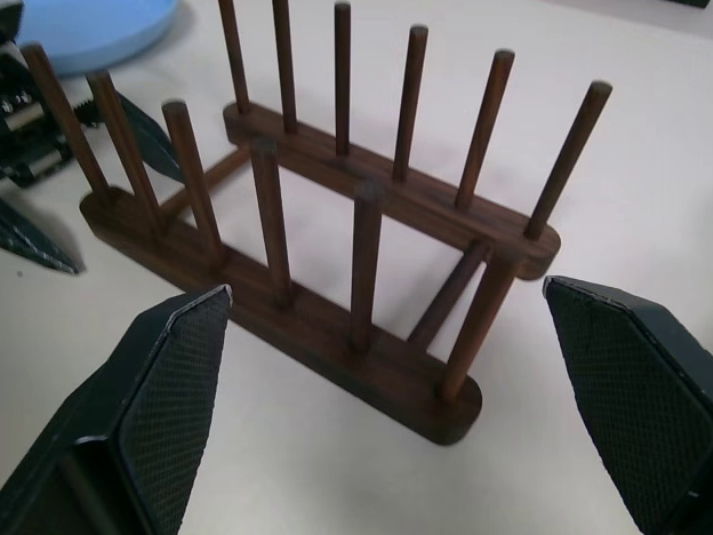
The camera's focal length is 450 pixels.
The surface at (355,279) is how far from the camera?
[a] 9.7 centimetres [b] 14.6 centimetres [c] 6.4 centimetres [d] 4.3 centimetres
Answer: b
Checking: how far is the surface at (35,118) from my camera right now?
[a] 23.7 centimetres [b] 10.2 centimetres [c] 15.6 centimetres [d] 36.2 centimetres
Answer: a
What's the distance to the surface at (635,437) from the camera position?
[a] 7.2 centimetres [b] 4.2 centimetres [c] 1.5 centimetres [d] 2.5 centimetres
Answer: a
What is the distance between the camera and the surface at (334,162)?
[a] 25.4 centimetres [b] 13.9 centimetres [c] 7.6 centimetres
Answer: a
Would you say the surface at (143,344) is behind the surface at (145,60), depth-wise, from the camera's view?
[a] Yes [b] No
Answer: b
